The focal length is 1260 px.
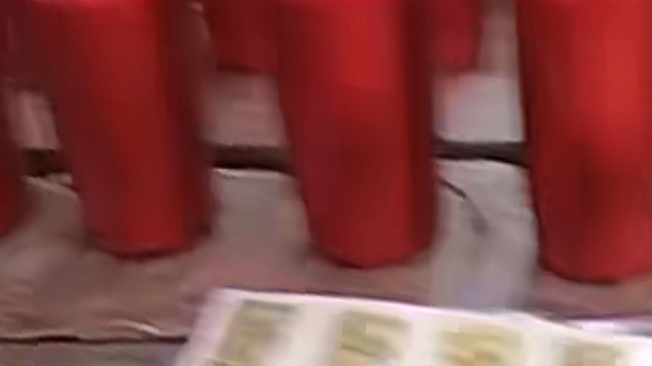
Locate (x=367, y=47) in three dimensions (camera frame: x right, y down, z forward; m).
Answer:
(0.020, -0.065, 0.602)

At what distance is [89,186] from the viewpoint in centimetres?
67.5

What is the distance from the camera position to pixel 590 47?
0.56m

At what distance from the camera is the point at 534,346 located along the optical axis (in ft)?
1.70

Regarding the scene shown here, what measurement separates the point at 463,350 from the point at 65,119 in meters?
0.26

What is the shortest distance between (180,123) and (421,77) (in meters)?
0.13

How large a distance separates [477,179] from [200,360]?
0.27 meters

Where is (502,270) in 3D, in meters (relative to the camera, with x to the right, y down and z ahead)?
(0.091, 0.045, 0.642)

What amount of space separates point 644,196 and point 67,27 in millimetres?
293

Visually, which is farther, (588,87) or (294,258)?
(294,258)

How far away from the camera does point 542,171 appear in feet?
2.01

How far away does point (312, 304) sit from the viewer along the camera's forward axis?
0.55 meters

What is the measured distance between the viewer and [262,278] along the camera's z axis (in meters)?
0.66

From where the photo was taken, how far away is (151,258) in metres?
0.69

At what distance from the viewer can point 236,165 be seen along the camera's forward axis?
0.74 meters

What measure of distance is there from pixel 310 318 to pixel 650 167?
0.18 m

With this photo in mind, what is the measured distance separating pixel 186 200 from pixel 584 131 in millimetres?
230

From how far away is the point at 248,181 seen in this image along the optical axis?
729 millimetres

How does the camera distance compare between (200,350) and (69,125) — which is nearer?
(200,350)

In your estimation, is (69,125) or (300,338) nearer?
(300,338)

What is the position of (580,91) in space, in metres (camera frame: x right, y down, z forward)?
(0.116, -0.042, 0.568)
